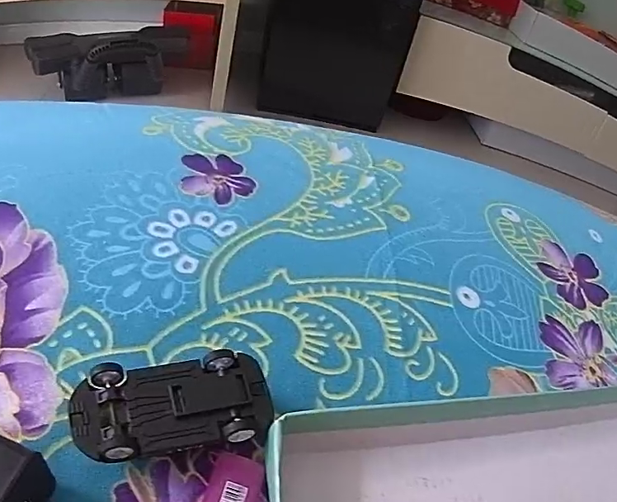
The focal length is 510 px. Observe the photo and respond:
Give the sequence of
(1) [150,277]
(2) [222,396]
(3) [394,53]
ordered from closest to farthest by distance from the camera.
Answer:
(2) [222,396] → (1) [150,277] → (3) [394,53]

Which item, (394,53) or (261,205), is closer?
(261,205)

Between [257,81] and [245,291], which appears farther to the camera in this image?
[257,81]

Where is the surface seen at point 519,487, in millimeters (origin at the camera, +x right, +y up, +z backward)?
(102, -102, -203)

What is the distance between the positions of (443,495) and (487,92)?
128.4 cm

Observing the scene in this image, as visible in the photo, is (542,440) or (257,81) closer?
(542,440)

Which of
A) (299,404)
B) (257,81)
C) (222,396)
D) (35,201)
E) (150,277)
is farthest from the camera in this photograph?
(257,81)

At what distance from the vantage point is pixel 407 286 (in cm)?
27.1

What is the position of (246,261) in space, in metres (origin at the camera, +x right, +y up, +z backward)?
(-0.031, -0.005, -0.253)

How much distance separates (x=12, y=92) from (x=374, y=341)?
1280 millimetres

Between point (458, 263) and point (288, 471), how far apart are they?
168 mm

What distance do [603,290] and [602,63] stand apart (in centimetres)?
128.4

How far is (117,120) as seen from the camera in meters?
0.321

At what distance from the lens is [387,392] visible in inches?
8.79

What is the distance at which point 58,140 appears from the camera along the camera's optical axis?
29.5cm

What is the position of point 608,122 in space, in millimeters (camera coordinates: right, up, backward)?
(914, 432, -1320)

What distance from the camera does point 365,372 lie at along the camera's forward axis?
22.8cm

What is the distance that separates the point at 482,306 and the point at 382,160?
12.7cm

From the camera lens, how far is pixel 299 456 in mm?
189

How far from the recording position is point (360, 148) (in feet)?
1.164

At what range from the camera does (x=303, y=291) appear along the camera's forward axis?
250mm

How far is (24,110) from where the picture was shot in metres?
0.321

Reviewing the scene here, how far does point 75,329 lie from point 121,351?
0.080 feet
